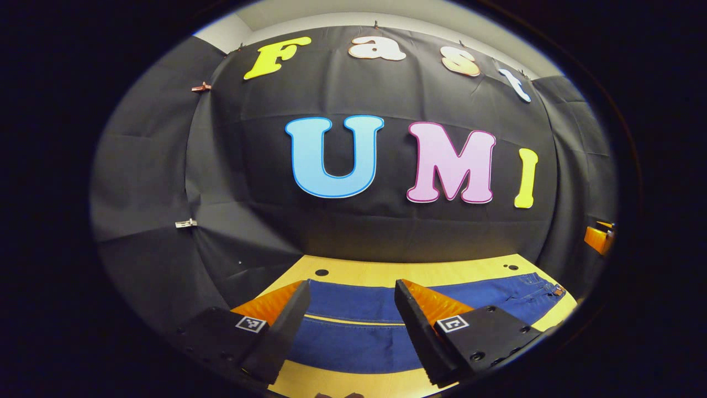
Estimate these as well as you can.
Which is closest to the camera between pixel x=405, y=168 and pixel x=306, y=224?
Pixel x=405, y=168
Tell me the distance from the viewpoint to pixel x=226, y=237.
About 60.0 centimeters
Estimate the distance between the camera and pixel x=345, y=165.
About 57.5 centimeters
Is the gap between the camera and pixel x=385, y=102 smaller than 30 centimeters?
Nope
Please tell me the depth of pixel x=476, y=159 as seen from the camera.
About 49.0 centimeters
Where along the depth axis is pixel x=404, y=309, counting from the camera?
About 10.8 centimeters
